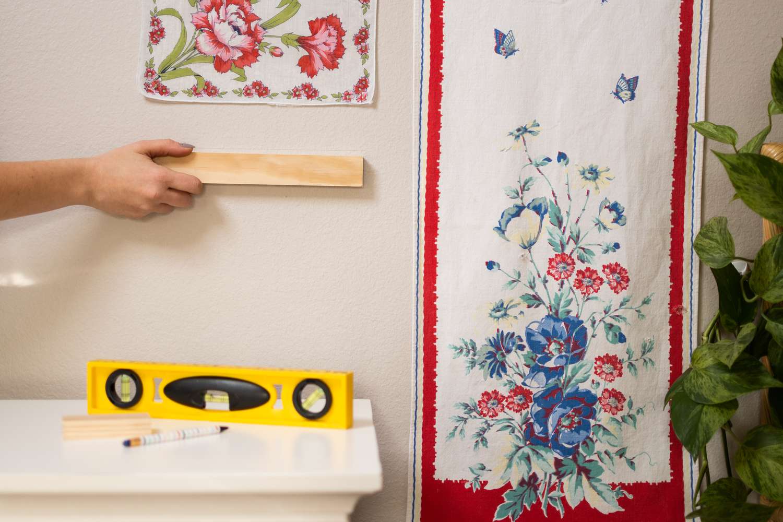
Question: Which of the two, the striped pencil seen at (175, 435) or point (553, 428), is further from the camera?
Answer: Farther: point (553, 428)

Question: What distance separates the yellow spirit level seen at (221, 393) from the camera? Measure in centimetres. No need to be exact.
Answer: The camera is 76cm from the yellow spirit level seen at (221, 393).

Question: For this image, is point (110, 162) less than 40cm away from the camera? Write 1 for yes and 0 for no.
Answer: 0

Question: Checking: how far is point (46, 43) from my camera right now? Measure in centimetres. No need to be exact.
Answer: It's 89cm away.

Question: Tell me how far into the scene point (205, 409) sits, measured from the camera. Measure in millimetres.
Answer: Roughly 763mm from the viewpoint.

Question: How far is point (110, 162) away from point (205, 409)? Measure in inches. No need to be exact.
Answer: The distance is about 13in.

